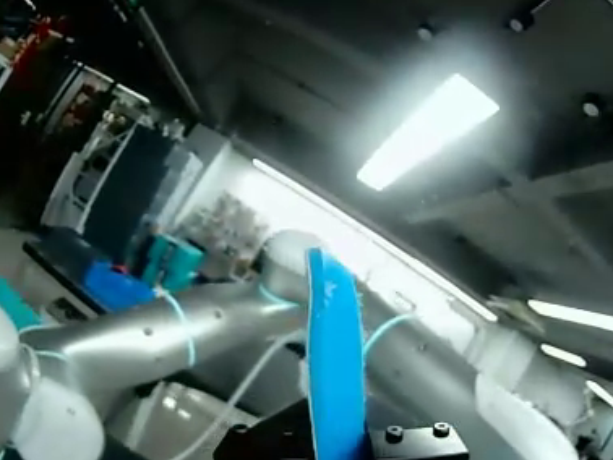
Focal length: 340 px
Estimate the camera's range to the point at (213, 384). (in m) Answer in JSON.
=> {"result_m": 1.26}
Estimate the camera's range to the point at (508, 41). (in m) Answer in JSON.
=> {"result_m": 1.74}
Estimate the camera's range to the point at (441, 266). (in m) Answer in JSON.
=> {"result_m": 4.96}
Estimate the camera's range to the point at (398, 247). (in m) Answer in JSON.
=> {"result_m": 5.09}
